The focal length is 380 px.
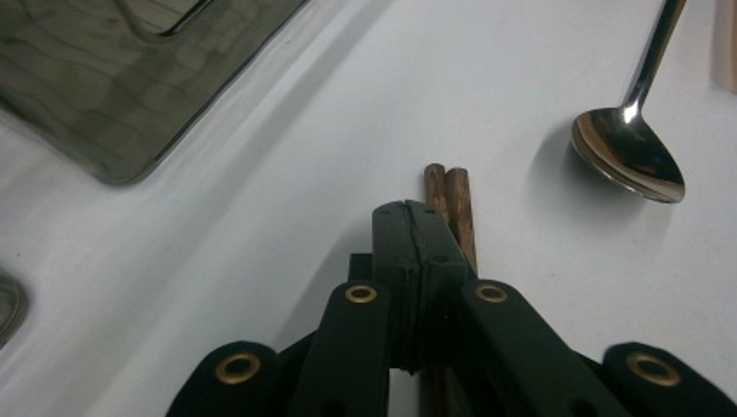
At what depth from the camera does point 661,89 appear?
142 mm

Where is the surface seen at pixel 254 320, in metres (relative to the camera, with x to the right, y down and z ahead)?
(-0.032, 0.032, 0.107)

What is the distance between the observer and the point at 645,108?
0.14 metres

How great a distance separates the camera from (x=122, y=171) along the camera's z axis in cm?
11.5

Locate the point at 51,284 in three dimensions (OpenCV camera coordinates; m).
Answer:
(-0.093, 0.022, 0.110)

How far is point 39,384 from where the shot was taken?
10.0cm

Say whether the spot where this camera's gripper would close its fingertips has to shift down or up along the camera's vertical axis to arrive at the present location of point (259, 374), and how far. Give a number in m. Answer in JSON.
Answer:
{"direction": "down", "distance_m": 0.016}

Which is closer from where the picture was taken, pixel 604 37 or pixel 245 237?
pixel 245 237

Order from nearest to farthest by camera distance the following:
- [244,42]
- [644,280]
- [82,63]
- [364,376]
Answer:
[364,376]
[82,63]
[644,280]
[244,42]

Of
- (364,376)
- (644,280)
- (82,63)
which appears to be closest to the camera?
(364,376)

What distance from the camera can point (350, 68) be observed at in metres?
0.14

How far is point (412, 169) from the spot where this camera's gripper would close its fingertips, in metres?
0.03

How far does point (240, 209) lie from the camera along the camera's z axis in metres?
0.12

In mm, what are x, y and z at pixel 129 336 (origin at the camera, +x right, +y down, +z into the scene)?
(-67, 36, 105)

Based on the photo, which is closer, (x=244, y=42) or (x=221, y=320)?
(x=221, y=320)

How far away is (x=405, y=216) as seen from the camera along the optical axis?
0.09 meters

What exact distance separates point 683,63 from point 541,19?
57 millimetres

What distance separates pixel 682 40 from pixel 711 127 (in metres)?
0.04

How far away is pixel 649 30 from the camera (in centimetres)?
15.4

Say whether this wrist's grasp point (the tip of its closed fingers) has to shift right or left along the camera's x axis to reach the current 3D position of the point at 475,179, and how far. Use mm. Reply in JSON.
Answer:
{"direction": "right", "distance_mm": 26}

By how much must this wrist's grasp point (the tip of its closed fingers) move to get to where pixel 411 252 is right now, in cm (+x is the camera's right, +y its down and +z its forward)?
(-0.1, 0.2, -3.6)

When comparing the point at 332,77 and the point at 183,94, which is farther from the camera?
the point at 332,77

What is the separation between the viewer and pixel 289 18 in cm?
15.2

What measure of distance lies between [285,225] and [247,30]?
2.84 inches

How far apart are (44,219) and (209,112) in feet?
0.20

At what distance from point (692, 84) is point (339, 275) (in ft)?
0.50

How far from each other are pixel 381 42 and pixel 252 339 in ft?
0.38
